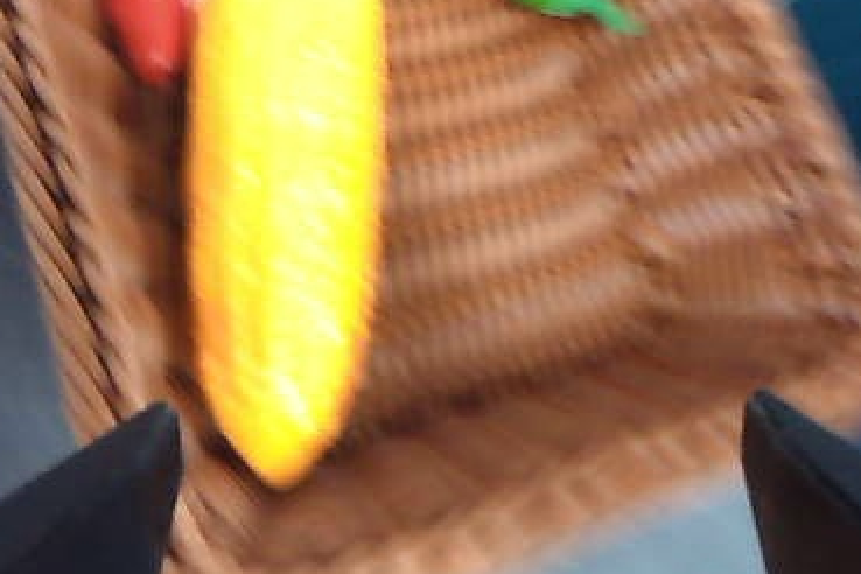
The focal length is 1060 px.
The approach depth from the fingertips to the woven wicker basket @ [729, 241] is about 16.4 cm.
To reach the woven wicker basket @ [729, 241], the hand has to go right.
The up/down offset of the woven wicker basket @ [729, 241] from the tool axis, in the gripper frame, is 5.0 cm down.
